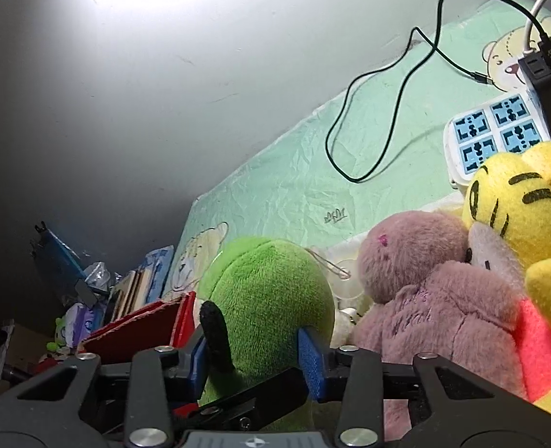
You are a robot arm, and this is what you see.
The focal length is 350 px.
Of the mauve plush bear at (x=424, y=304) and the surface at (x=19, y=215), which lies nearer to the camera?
That would be the mauve plush bear at (x=424, y=304).

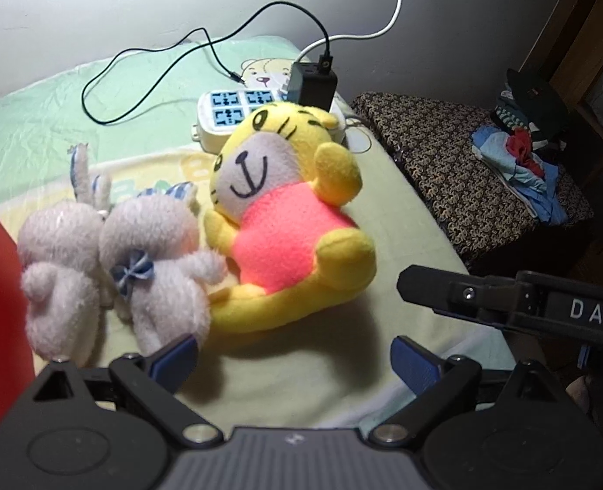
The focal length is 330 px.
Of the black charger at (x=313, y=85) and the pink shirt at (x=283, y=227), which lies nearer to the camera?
That would be the pink shirt.

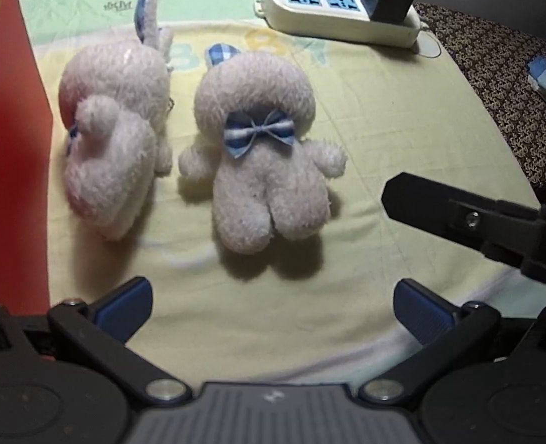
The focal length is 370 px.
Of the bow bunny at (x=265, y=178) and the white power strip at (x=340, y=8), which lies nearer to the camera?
That would be the bow bunny.

